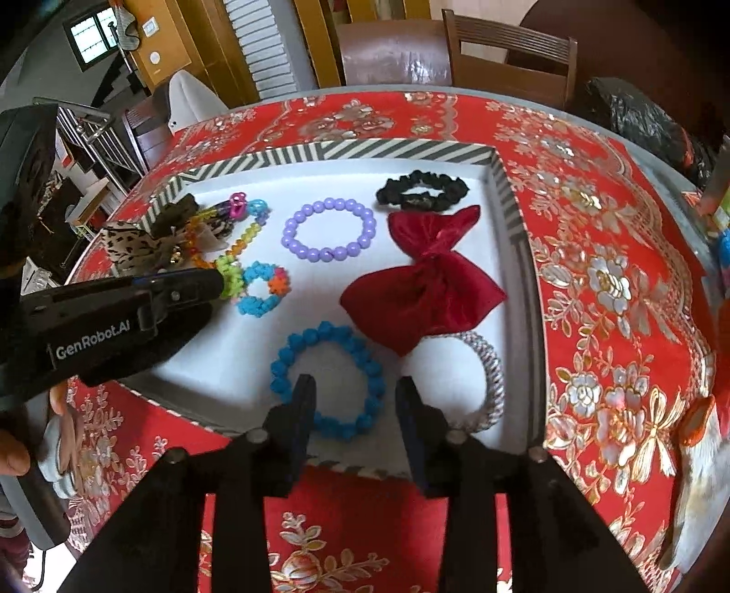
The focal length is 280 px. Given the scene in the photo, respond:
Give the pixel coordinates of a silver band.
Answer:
(491, 365)

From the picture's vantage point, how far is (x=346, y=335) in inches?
5.99

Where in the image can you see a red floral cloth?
(593, 274)

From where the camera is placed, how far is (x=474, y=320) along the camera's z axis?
12.4 centimetres

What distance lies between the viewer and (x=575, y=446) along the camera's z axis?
10.3 cm

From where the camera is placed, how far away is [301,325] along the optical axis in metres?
0.17

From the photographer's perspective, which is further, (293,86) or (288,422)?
(293,86)

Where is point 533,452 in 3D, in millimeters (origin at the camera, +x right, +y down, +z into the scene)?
(55, 43, 64)

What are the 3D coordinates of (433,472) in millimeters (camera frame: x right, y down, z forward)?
(24, 47, 69)

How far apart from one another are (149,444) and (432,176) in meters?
0.29

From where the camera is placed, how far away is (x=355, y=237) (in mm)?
193

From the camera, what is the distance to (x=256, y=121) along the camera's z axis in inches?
14.78

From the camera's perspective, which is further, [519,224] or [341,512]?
[519,224]

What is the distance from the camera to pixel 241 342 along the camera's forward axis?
0.17 meters

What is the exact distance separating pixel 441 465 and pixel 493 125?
37.0 centimetres

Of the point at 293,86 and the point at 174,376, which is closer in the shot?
the point at 174,376

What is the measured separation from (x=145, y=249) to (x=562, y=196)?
0.38 m

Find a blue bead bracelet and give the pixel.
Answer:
(292, 347)

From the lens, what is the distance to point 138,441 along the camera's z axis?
0.15m

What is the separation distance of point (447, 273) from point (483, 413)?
74mm
